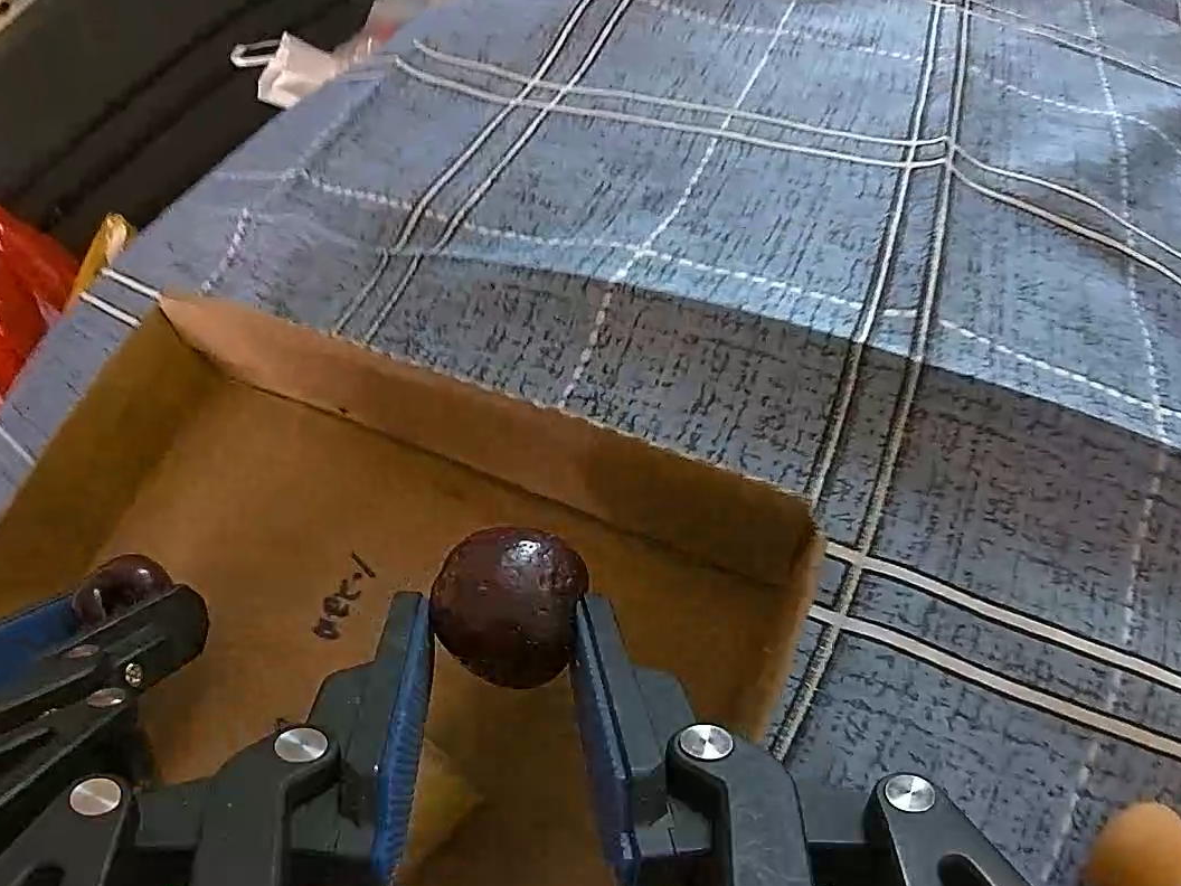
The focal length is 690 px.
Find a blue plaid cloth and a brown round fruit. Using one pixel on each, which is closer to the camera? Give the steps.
Blue plaid cloth: at (939, 250), depth ≈ 16.2 cm
Brown round fruit: at (506, 593), depth ≈ 11.3 cm
Comparison: 11.3 < 16.2
Closer to the camera: brown round fruit
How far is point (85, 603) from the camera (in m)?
0.15
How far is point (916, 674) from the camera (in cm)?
11.9
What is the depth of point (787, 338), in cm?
16.2
